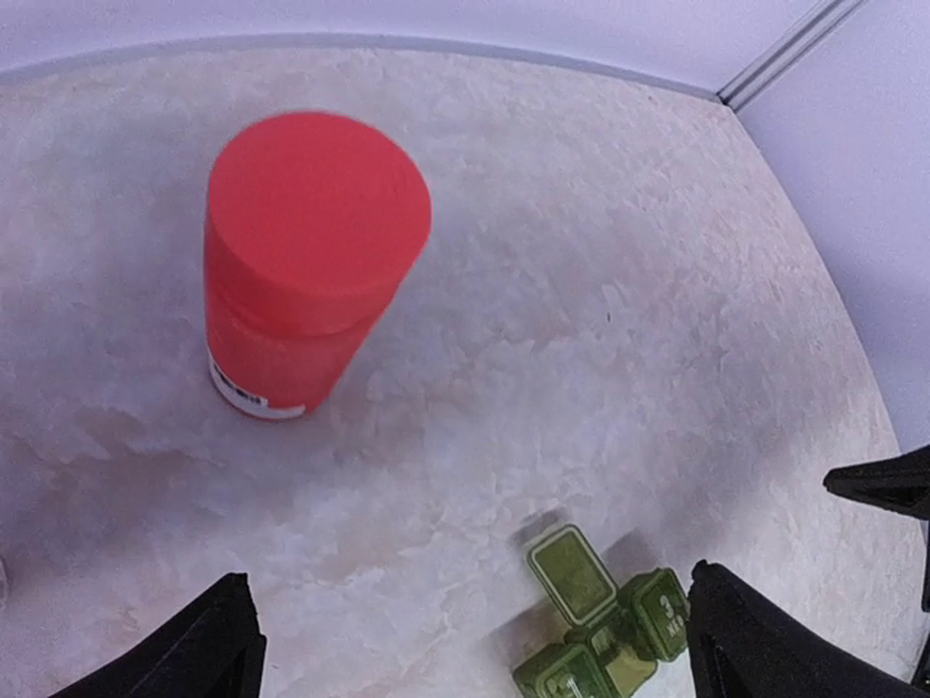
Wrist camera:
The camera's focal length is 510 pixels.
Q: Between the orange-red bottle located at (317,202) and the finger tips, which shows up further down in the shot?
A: the finger tips
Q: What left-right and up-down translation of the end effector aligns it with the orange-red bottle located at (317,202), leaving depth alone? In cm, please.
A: 3.3 cm left, 7.0 cm up
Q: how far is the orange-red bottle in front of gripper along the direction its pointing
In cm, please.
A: 4.4 cm
